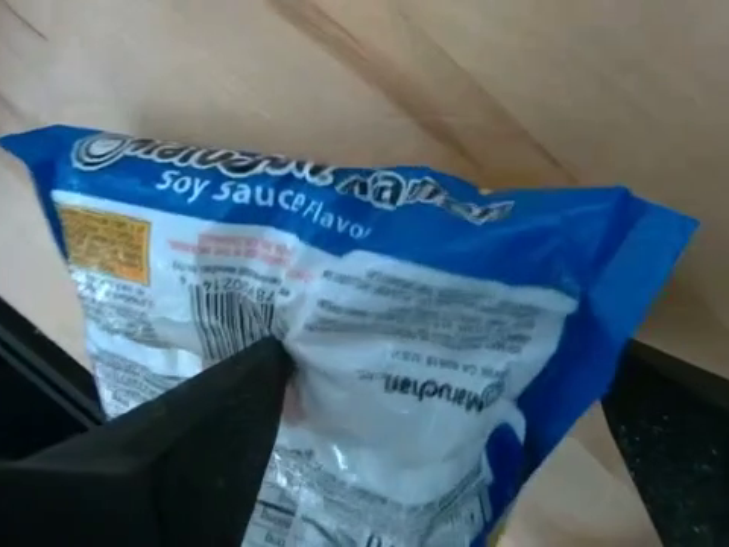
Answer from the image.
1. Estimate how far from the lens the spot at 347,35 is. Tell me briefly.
It's roughly 10.7 centimeters from the lens.
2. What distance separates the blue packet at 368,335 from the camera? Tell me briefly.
I'd estimate 8.9 centimeters.
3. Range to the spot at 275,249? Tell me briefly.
9.7 centimeters from the camera.
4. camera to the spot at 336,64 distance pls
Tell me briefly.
About 11.2 centimeters from the camera.
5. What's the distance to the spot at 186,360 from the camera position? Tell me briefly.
It's about 11.3 centimeters away.
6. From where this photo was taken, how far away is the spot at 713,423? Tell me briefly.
The camera is 6.9 centimeters from the spot at 713,423.
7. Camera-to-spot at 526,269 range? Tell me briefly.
About 7.8 centimeters.
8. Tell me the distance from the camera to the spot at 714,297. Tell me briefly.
Around 10.1 centimeters.
